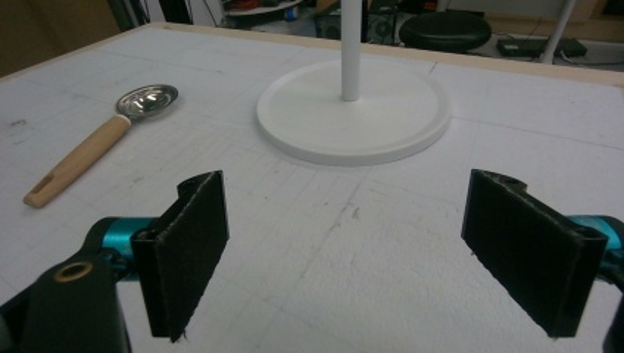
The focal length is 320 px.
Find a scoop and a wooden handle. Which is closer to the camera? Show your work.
Scoop: pixel (143, 102), depth ≈ 38.8 cm
Wooden handle: pixel (91, 149), depth ≈ 30.7 cm
Comparison: 30.7 < 38.8
Closer: wooden handle
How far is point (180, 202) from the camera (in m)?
0.08
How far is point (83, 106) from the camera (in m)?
0.41
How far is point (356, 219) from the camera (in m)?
0.23
